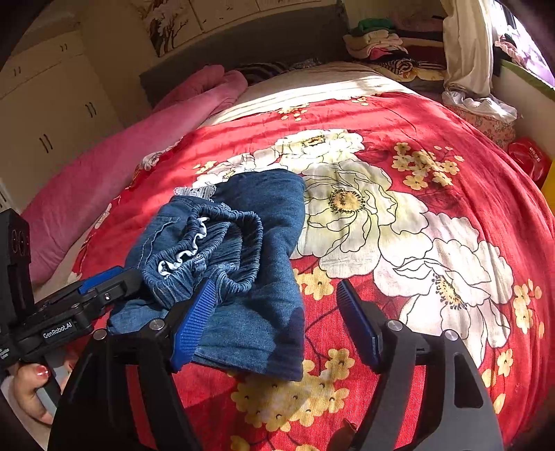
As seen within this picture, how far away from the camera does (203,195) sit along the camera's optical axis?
0.261 metres

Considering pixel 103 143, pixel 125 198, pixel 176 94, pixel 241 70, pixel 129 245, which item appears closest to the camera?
pixel 129 245

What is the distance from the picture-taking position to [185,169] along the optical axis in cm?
41.7

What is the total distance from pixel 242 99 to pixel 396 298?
1.061 m

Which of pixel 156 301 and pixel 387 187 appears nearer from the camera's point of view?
pixel 156 301

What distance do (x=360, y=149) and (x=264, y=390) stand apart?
31.9 centimetres

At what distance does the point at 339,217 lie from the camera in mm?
213

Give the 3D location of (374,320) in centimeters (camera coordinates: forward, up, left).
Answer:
(7.7, -3.9, -4.1)

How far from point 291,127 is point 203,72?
120.4cm

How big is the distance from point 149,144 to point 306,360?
29.65 inches

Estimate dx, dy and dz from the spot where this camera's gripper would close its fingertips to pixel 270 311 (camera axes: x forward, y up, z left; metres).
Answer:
(0.013, -0.022, 0.005)

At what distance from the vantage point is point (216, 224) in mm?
180

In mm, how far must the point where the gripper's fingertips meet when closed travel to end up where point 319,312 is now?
47

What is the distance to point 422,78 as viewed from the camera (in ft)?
2.957

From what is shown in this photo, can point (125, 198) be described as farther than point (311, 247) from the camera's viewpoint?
Yes

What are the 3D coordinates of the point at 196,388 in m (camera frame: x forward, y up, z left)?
(0.133, -0.135, 0.067)

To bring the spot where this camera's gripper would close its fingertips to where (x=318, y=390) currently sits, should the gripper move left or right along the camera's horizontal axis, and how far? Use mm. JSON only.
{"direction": "right", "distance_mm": 29}

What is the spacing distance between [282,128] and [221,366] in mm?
434

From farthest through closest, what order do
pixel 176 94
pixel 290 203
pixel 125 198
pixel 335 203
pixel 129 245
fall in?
pixel 176 94 → pixel 125 198 → pixel 129 245 → pixel 335 203 → pixel 290 203

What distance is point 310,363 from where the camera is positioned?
0.426 feet

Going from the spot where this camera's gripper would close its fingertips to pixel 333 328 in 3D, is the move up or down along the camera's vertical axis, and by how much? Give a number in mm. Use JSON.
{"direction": "down", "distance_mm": 37}

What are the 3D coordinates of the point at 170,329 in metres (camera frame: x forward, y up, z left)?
(0.073, -0.041, 0.043)

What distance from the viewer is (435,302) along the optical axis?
124 mm

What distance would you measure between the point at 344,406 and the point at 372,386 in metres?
0.023

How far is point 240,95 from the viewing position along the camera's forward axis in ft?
3.347

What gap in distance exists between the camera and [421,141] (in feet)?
0.837

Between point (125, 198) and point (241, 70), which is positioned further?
point (241, 70)
